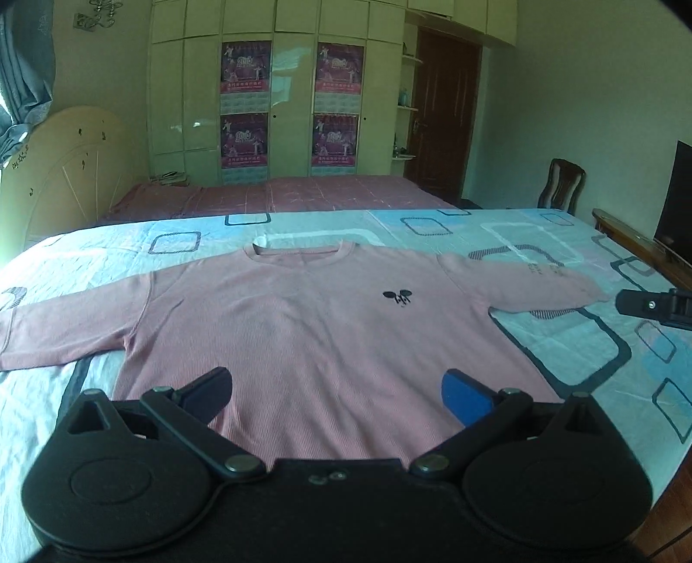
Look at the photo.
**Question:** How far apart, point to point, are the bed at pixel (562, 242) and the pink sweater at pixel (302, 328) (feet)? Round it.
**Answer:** roughly 3 ft

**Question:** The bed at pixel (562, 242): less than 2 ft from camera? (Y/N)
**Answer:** N

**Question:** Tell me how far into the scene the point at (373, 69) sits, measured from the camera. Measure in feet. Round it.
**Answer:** roughly 7 ft

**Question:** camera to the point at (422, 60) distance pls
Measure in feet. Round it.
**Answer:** roughly 9 ft

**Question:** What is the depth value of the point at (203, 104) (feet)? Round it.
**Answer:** roughly 7 ft

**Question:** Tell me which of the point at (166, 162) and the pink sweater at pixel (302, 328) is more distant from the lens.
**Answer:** the point at (166, 162)

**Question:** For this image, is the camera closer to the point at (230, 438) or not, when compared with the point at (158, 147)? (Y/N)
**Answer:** Y

